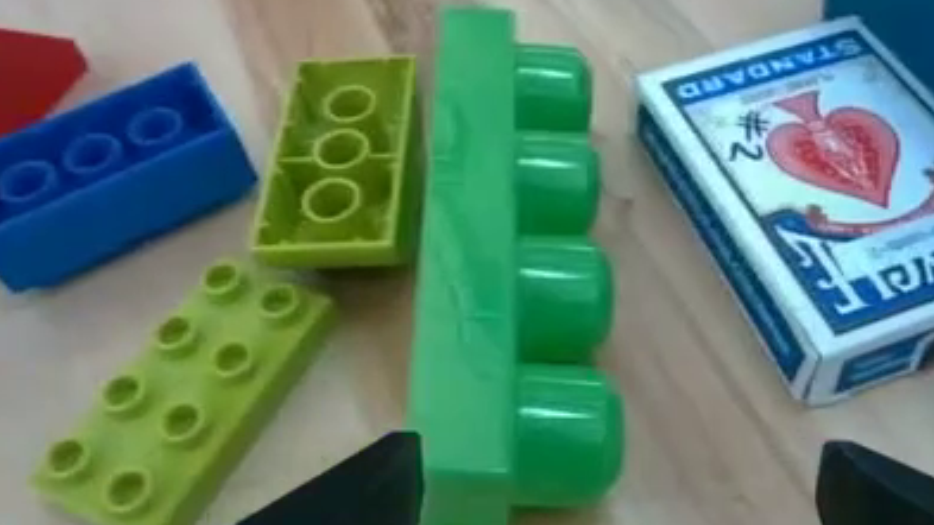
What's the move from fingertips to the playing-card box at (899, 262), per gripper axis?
0.063 meters to the right, 0.013 meters up, 0.062 meters forward
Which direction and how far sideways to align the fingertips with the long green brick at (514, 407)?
0.017 meters to the left
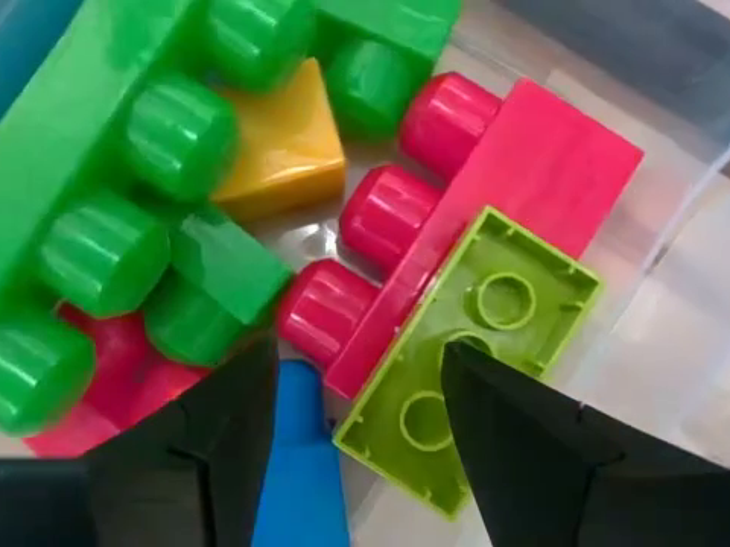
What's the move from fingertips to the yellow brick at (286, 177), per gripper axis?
0.018 meters to the left, 0.034 meters up, 0.033 meters forward
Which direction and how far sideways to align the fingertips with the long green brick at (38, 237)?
0.067 meters to the left
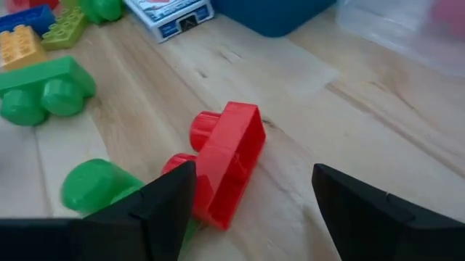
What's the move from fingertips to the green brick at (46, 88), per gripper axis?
0.153 meters to the left, 0.023 meters up, 0.083 meters forward
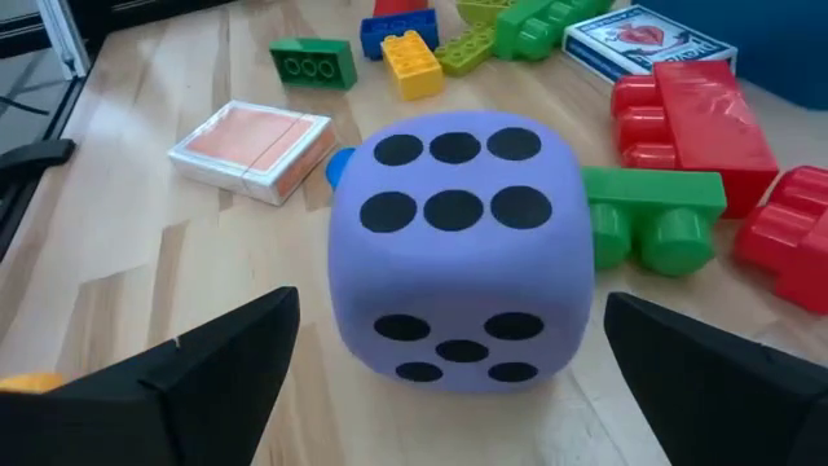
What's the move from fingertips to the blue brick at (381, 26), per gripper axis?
0.039 meters to the left, 0.094 meters up, 0.290 meters forward
